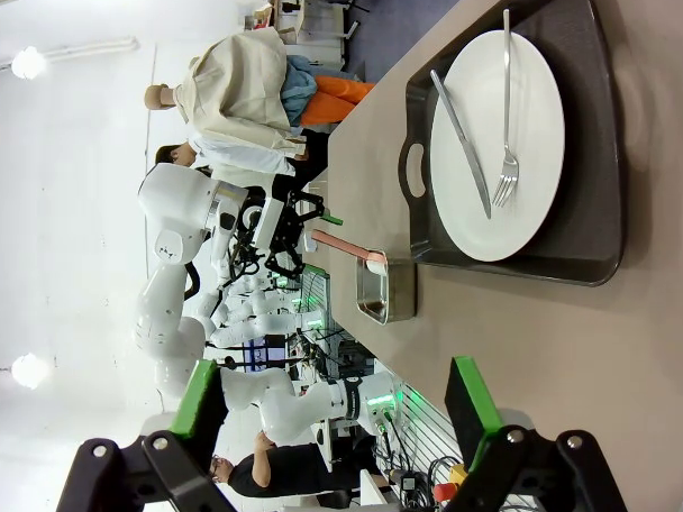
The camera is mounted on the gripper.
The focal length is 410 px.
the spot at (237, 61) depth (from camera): 6 ft
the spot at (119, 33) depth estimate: 10 ft
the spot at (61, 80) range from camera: 10 ft
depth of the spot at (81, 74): 10 ft
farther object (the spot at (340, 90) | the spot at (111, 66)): the spot at (111, 66)
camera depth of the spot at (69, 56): 10 ft
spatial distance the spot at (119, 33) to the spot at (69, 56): 2 ft
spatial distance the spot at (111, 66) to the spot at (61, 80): 2 ft
